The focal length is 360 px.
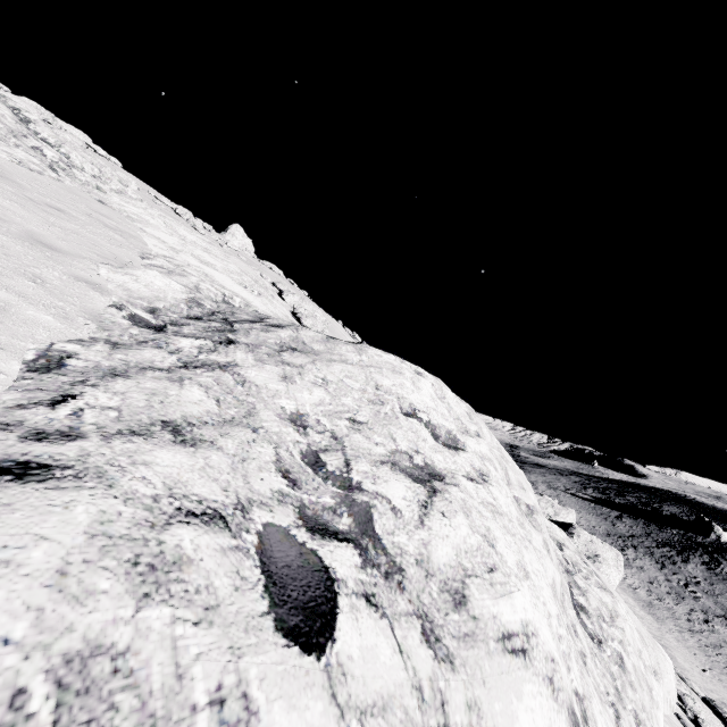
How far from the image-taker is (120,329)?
15.7 feet

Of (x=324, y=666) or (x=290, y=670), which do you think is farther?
(x=324, y=666)

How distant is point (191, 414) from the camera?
364 centimetres

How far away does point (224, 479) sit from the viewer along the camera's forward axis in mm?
3113

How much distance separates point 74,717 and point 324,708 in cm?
129

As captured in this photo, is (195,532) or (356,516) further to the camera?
(356,516)

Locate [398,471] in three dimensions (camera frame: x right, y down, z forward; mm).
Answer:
(436, 1364, 4570)

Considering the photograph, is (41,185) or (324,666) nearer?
(324,666)

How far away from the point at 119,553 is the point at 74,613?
348 millimetres

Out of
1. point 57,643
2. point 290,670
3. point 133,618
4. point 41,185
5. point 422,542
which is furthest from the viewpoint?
point 41,185

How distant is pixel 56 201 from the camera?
28.2 ft

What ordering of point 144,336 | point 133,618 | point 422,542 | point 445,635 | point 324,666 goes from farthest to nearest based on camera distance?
point 144,336 > point 422,542 > point 445,635 > point 324,666 > point 133,618

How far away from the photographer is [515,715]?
10.2ft

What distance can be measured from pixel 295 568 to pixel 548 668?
9.49 feet

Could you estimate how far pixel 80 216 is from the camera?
869cm

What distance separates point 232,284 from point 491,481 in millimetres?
9425

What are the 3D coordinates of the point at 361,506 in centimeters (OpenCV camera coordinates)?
(-2, 152, 388)

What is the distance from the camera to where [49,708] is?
1427 millimetres

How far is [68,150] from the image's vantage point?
13734 mm

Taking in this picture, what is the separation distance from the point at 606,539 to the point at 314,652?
55.1m

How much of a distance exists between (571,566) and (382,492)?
24.3ft

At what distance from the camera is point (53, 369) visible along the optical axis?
3.38m

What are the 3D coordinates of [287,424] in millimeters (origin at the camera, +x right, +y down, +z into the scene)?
(-915, 736, 4402)
